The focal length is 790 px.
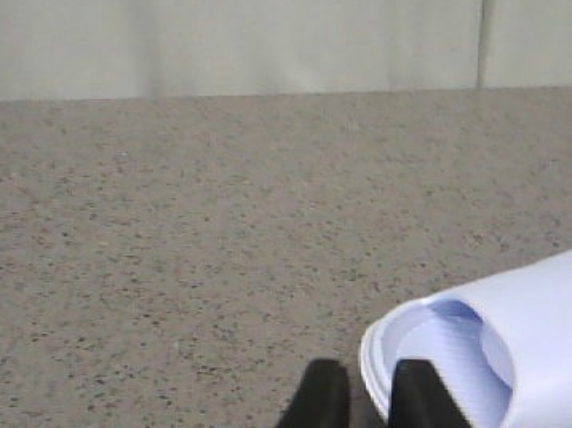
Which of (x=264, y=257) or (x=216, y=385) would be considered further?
(x=264, y=257)

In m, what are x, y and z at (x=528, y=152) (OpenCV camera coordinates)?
(0.163, -0.041, 0.516)

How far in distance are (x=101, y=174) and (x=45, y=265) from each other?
0.303ft

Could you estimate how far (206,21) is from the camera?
0.565m

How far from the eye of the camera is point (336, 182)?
1.573 feet

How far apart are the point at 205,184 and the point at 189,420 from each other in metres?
0.187

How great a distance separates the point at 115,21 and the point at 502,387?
1.252 ft

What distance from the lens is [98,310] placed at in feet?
1.232

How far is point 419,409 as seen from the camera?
95 mm

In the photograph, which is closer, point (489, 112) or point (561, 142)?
point (561, 142)

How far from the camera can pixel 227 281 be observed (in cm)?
39.4

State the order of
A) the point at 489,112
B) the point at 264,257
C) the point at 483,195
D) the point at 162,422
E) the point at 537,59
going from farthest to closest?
the point at 537,59, the point at 489,112, the point at 483,195, the point at 264,257, the point at 162,422

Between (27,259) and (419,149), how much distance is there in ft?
0.819

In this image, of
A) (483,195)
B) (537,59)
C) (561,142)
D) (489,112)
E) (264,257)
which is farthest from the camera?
(537,59)

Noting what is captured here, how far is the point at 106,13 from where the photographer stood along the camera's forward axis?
1.804ft

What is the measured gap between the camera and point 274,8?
564 mm

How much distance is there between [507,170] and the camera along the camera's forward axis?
496mm

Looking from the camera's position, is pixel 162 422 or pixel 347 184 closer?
pixel 162 422

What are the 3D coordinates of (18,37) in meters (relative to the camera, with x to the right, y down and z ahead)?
(-0.177, -0.118, 0.548)

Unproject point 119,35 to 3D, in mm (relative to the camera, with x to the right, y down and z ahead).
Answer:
(-115, -124, 560)

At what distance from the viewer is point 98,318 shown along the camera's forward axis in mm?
371

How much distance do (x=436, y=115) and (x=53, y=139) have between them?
0.856 ft

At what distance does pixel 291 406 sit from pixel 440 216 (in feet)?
1.185
